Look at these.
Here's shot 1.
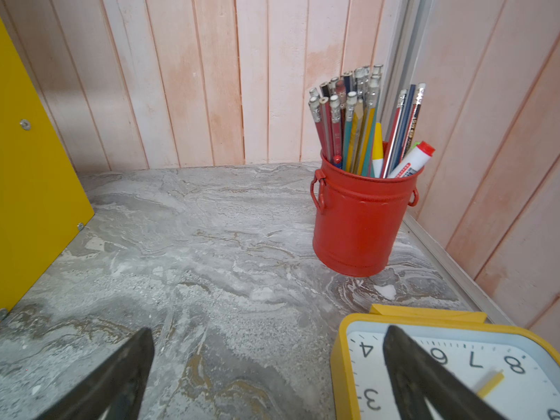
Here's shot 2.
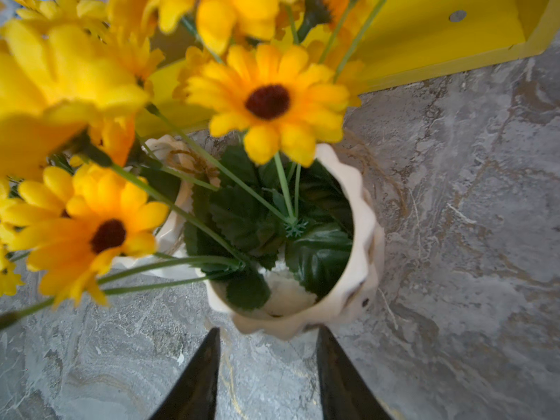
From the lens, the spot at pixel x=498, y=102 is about 6.2 inches away.
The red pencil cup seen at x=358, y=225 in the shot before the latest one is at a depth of 9.3 inches.
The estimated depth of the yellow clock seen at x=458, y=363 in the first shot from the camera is 6.8 inches.
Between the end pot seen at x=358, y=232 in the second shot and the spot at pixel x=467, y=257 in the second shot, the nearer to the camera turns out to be the end pot seen at x=358, y=232 in the second shot.
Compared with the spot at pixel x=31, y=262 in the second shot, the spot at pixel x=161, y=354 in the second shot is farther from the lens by 5.2 inches.
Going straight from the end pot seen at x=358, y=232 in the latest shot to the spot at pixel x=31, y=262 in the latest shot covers 4.3 inches.
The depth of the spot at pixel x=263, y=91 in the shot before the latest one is 17.3 inches.
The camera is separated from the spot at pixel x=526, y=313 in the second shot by 4.9 inches.
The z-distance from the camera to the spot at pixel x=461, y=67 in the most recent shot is 6.7 inches.
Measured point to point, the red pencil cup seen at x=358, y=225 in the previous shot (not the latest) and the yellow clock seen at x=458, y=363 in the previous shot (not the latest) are 4.7 inches apart.
